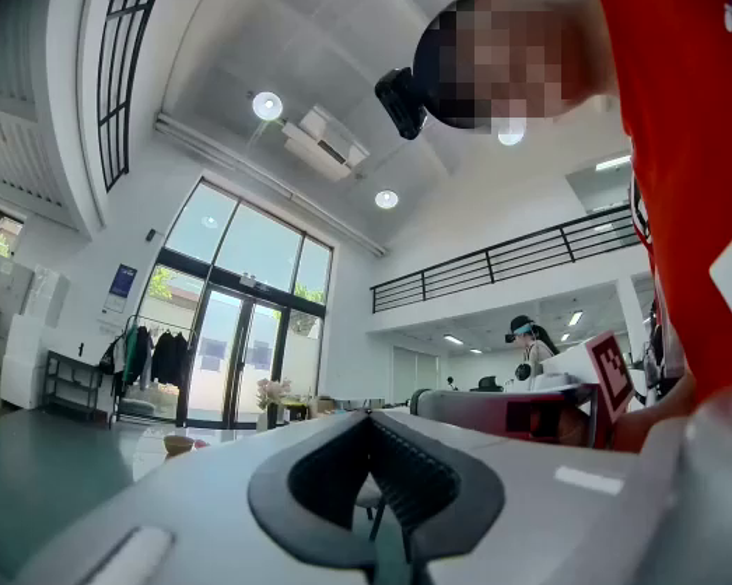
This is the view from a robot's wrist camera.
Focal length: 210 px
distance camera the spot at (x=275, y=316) 4.02 metres
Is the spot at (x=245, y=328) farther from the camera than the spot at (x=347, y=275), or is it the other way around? the spot at (x=347, y=275)
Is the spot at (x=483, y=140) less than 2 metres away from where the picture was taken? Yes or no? no
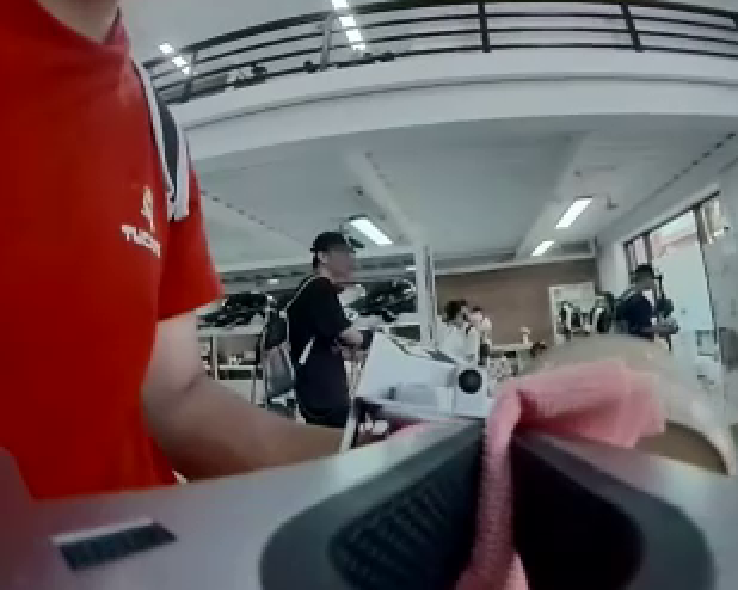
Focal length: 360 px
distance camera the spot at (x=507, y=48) 2.26 metres
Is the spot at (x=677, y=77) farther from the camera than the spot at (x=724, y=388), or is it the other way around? the spot at (x=724, y=388)
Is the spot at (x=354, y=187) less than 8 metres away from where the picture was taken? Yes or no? yes
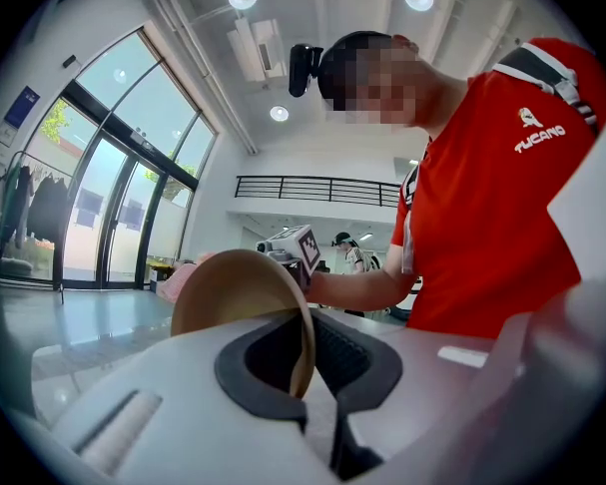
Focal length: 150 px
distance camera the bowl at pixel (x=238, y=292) 0.13 metres
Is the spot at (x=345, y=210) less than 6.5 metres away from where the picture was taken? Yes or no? yes
